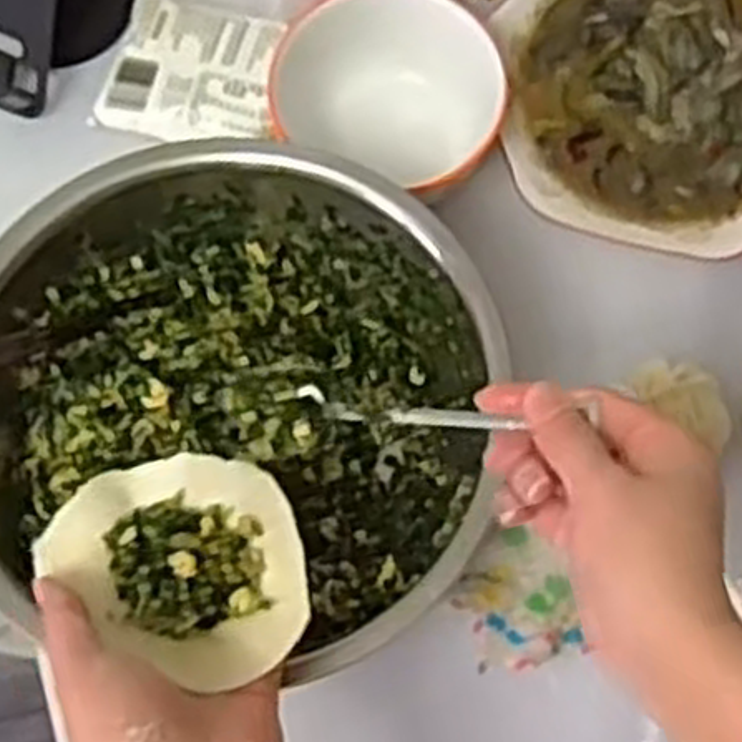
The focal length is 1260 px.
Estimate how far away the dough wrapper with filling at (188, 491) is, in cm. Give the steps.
Endpoints: (34, 573), (308, 573)
Real size ≈ 11.3 cm
Size in the image = 308 − 34 = 274 px
Depth = focal length × real size ÷ size in the image = 1260 × 11.3 ÷ 274 = 52.0 cm
